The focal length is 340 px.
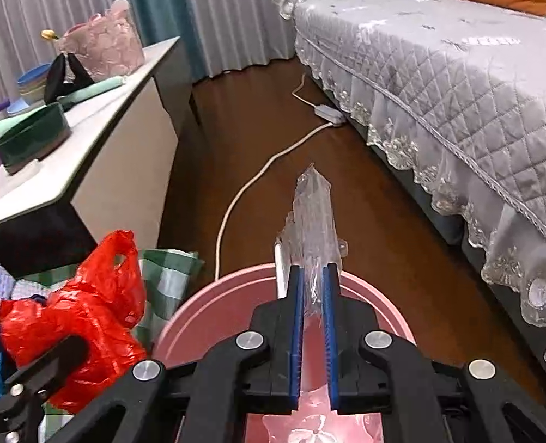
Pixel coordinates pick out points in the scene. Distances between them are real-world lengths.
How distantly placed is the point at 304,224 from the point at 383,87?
614mm

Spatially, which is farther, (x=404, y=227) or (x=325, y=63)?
(x=325, y=63)

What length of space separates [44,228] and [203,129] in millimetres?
1133

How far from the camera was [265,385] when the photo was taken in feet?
0.232

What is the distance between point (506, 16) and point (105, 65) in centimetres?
106.2

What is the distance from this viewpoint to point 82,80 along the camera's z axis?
64.6cm

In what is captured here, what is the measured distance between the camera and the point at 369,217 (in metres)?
0.776

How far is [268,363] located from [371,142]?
2.325 feet

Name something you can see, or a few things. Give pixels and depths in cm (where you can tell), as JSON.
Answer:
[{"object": "white-topped table", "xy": [105, 133], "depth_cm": 46.2}, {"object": "dark wooden floor", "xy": [258, 133], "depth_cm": 124.8}, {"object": "dark green bowl", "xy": [35, 138], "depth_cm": 41.3}, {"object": "pink basin", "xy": [214, 318], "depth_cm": 36.2}, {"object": "clear plastic wrapper", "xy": [313, 220]}, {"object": "grey quilted sofa", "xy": [531, 111], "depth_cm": 26.8}]

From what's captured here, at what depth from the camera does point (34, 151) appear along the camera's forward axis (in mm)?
417

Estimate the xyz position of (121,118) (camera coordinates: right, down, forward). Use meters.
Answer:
(-0.275, -0.176, 0.535)

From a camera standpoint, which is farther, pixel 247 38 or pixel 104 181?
pixel 247 38

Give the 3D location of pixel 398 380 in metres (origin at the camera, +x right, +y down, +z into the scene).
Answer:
(0.026, 0.035, 0.063)

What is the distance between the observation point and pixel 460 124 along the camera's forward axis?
408mm

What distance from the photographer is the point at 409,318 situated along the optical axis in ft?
1.832

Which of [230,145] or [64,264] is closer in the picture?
[64,264]

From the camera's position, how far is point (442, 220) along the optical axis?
1.912 ft

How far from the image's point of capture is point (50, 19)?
1517 millimetres
